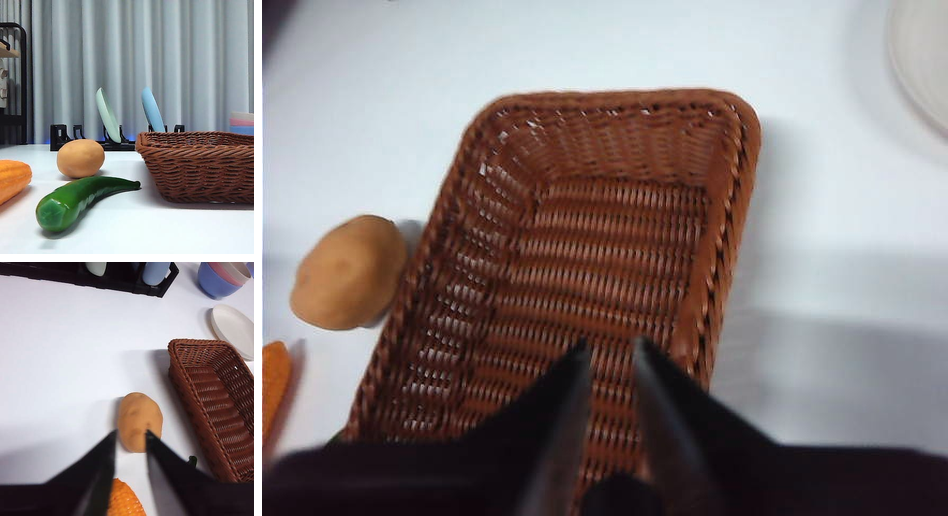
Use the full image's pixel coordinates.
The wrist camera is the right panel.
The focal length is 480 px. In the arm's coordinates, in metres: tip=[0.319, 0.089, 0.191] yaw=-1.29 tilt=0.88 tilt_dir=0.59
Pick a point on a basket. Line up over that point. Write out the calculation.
Basket: at (605, 102)
Going straight down, the gripper lands at: (716, 439)
Offset right in the image ≈ -0.040 m
Offset up in the image ≈ 0.183 m
Image right, in the arm's axes = (cos(yaw), sin(yaw)) = (cos(-1.29), sin(-1.29)) = (0.277, -0.961)
Image up, in the arm's axes = (-sin(yaw), cos(yaw)) = (0.961, 0.277)
Move = offset right * image right + offset up * image up = -0.040 * (0.277, -0.961) + 0.183 * (0.961, 0.277) = (0.165, 0.089) m
New position = tip + move = (0.319, 0.089) + (0.165, 0.089) = (0.484, 0.178) m
Distance to move = sqrt(0.165^2 + 0.089^2) = 0.187 m
Lined up before moving (within 0.02 m)? 0.187 >= 0.02, so no
